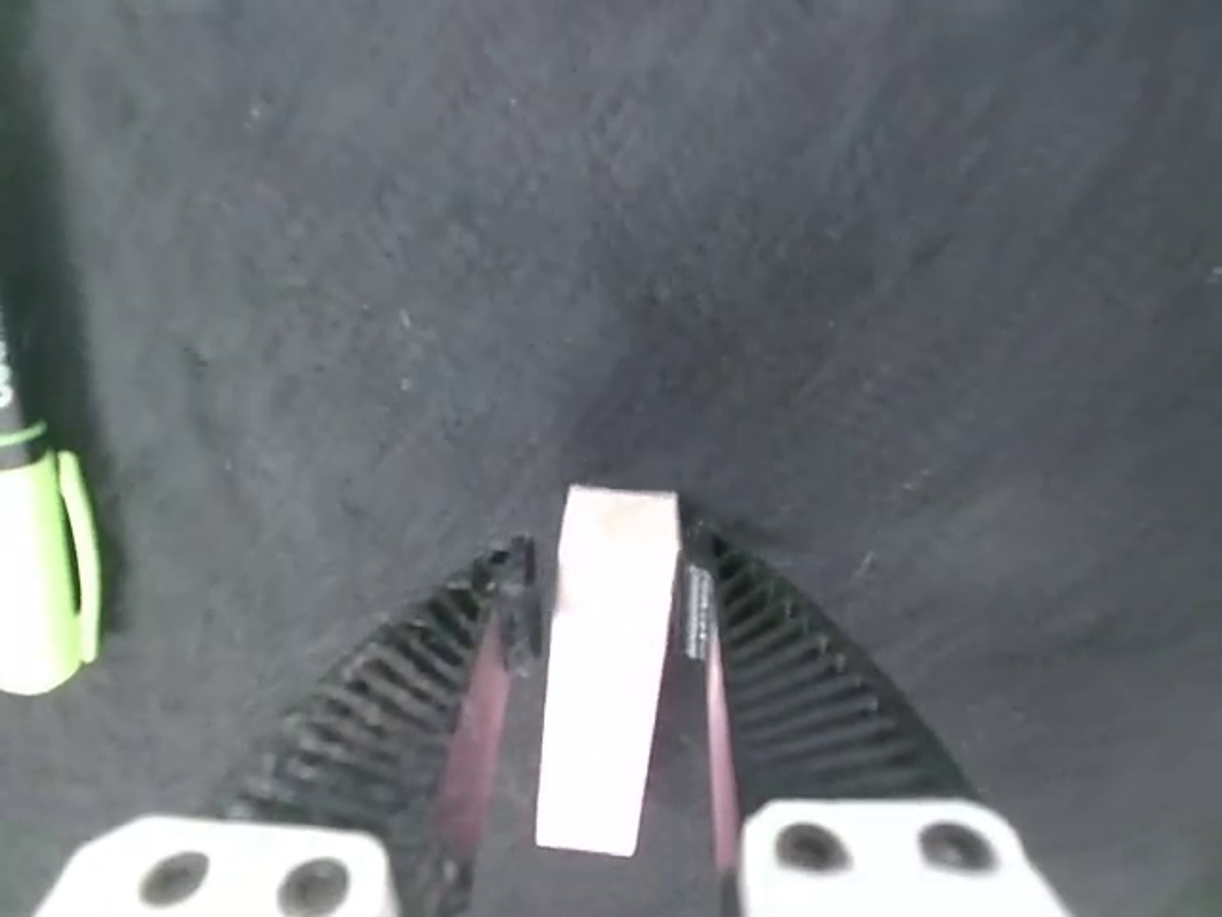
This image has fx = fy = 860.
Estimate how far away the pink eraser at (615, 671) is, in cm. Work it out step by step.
True size ≈ 1.6 cm
Endpoints: (549, 665), (661, 676)
Apparent size = √((661 - 549)² + (676 - 665)²) = 113 px
Distance from the camera = focal length × true size / apparent size = 860 × 1.6 / 113 = 12.2 cm
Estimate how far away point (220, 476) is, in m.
0.127
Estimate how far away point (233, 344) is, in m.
0.117
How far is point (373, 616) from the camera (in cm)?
13.7
